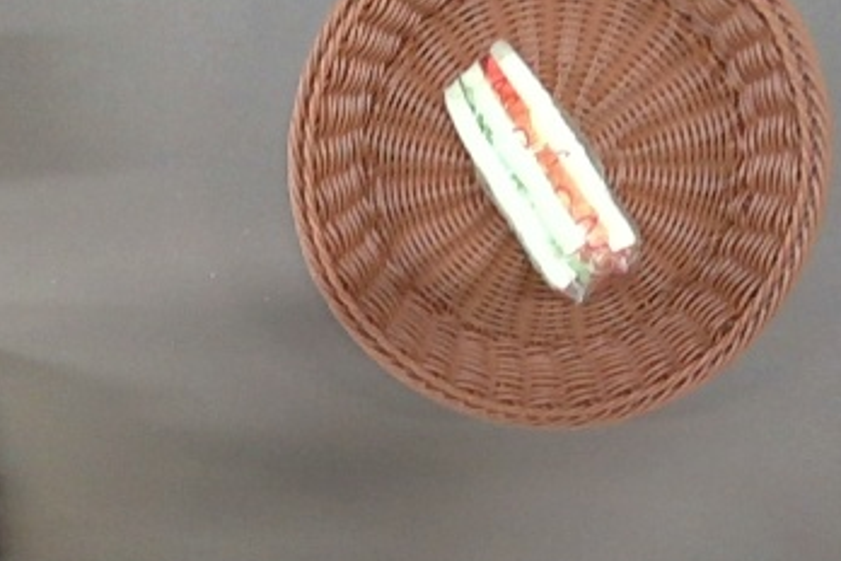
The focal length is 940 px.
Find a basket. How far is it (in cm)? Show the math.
Location: (656, 27)
Edges: (291, 152), (827, 152)
Size in pixels = 827 − 291 = 536 px
Physical size ≈ 28.9 cm
Distance from the camera = focal length × physical size ÷ size in pixels = 940 × 28.9 ÷ 536 = 50.7 cm
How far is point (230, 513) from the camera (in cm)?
64.4
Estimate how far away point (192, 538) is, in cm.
65.1
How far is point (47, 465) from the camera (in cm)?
63.9
